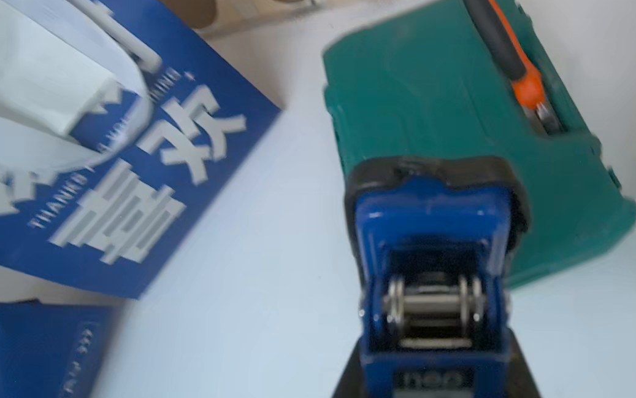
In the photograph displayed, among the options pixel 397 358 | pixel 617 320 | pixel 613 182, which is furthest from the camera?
pixel 617 320

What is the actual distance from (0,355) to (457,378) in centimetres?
37.9

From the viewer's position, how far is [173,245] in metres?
0.431

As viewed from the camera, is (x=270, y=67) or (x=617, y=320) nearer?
(x=617, y=320)

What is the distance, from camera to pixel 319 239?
378mm

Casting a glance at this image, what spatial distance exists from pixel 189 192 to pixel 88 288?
0.095 m

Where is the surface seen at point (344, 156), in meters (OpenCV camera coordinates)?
(0.023, -0.032, 0.332)

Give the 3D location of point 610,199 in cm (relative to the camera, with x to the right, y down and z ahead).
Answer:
(18.5, 0.3, 23.0)

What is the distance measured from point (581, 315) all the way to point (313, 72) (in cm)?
32.9

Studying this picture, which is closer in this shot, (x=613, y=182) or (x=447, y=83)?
(x=613, y=182)

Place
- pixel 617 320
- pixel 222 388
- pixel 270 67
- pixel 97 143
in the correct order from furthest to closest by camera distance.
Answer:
pixel 270 67
pixel 222 388
pixel 97 143
pixel 617 320

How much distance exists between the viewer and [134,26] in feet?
1.108

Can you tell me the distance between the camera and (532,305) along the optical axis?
0.938 feet

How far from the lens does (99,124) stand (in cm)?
33.9

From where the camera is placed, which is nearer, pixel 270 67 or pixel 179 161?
pixel 179 161

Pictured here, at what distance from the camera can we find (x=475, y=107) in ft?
0.950

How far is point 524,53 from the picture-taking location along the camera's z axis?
0.290m

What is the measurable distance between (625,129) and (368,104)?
0.709ft

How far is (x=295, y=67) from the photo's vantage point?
0.457m

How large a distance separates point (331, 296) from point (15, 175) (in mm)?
229

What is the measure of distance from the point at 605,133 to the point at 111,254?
0.416 metres

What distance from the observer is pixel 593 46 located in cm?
32.0

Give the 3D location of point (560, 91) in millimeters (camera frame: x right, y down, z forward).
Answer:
(180, -73, 269)
